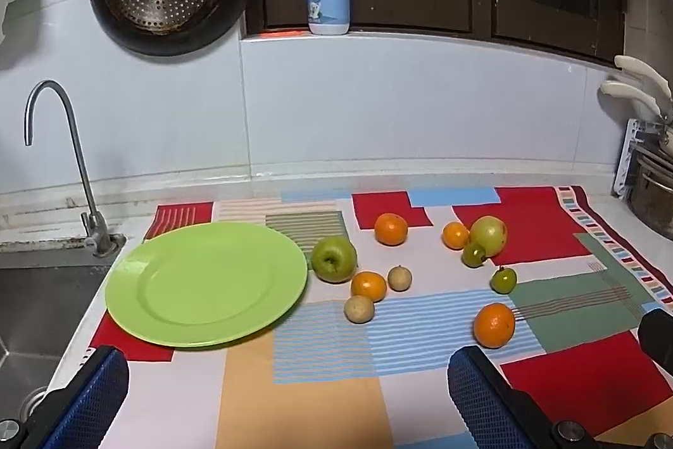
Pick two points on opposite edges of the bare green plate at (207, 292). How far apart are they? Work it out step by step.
Actual span ≈ 21.8 cm
Edges: (105, 304), (308, 265)
Apparent span = √((308 − 105)² + (304 − 265)²) = 207 px
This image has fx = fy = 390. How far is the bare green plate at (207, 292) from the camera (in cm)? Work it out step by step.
Depth = focal length × actual span ÷ apparent span = 390 × 21.8 ÷ 207 = 41.1 cm
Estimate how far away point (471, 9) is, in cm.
51.1
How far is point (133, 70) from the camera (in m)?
0.49
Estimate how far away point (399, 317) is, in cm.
36.1
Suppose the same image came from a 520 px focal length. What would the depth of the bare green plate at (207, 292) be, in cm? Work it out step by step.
Depth = focal length × actual span ÷ apparent span = 520 × 21.8 ÷ 207 = 54.8 cm
